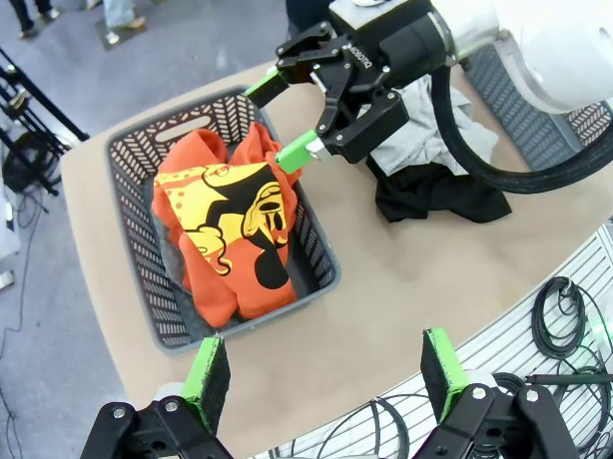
Which one is closer up, point (101, 6) or point (363, 451)? Answer in JSON.
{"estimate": "point (363, 451)"}

Going by depth from the camera, is point (176, 293) the nearer one relative to point (211, 241)? Answer in JSON.
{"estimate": false}

What's the camera's distance to point (40, 29) in centimetres? Answer in JSON.
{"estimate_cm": 184.0}

